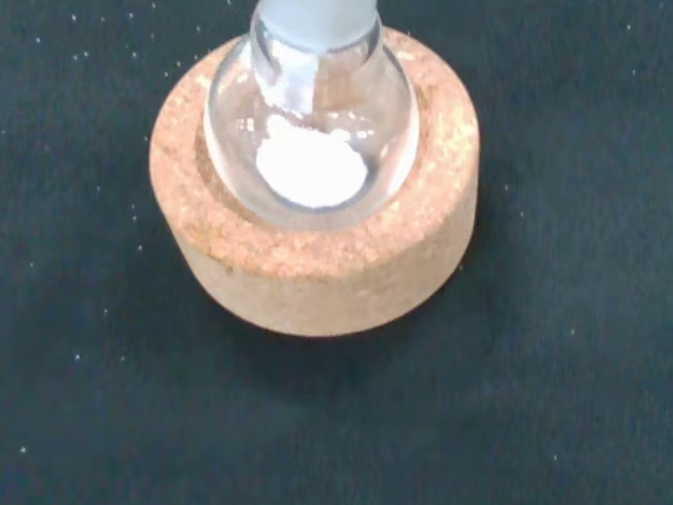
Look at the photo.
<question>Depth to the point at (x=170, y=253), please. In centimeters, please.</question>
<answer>Approx. 28.1cm</answer>
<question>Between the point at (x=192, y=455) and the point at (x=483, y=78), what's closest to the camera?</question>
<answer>The point at (x=192, y=455)</answer>
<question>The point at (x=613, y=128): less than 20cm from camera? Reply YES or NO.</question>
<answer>NO</answer>
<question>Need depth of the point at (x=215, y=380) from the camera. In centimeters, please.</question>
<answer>Approx. 26.1cm</answer>
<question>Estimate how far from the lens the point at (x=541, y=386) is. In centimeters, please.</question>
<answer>Approx. 25.4cm</answer>
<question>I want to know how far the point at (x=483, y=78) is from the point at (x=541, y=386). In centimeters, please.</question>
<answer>Approx. 10.9cm</answer>
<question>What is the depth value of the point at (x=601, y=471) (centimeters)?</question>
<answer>Approx. 24.2cm</answer>
